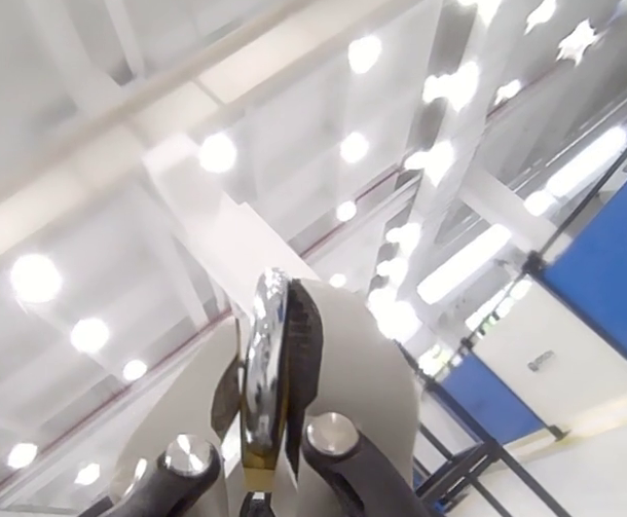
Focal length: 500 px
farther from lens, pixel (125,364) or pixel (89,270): Pixel (125,364).
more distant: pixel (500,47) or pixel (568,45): Pixel (568,45).
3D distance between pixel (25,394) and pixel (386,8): 3.91 m.
